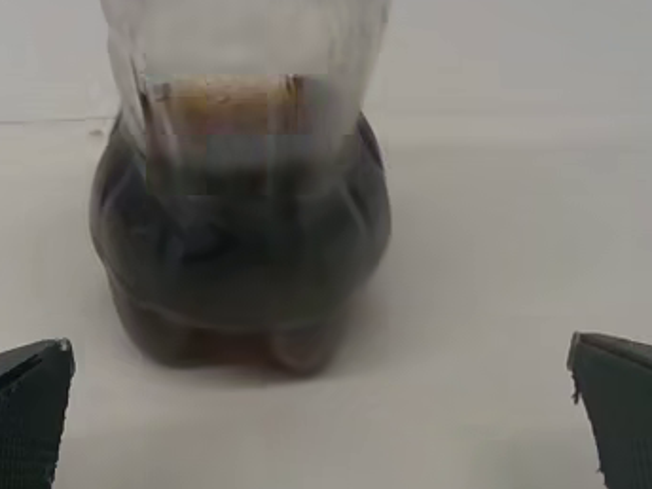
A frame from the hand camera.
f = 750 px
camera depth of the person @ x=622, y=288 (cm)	Not visible.
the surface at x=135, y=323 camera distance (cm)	12.2
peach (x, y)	Not visible.
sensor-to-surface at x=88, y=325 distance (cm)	13.3
